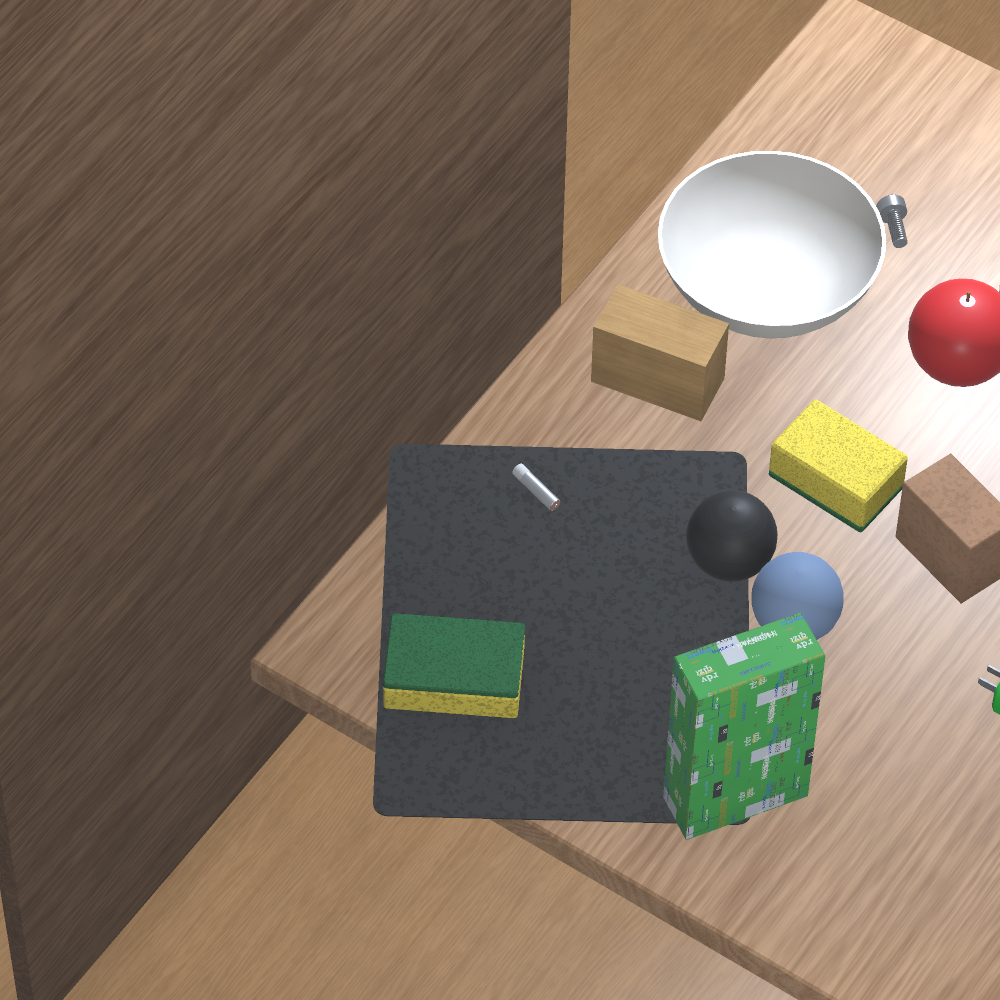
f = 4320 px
Compute the norm of the vector from the battery @ (536,487) to the spot at (813,51). Give it in metres. A rough figure will do. Leave out the unit.
0.5

How far is the ball @ (731,535) from where the picture was taken in metres? A rough figure will do. Leave out the unit.
3.1

Estimate depth: the sponge @ (454,665). Give it in metres. A rough figure will do. Leave out the unit.
3.1

